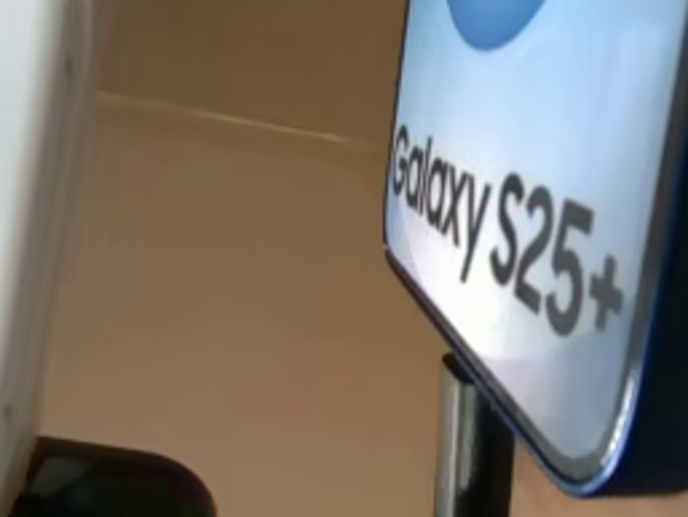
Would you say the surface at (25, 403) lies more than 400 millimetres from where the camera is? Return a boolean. false
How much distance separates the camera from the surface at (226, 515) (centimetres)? about 89.3 centimetres
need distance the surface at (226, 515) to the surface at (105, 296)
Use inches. about 9.7 inches
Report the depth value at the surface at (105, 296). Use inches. about 33.6 inches
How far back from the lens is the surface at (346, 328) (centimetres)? about 88.2 centimetres
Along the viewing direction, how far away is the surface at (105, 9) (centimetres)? about 22.8 centimetres
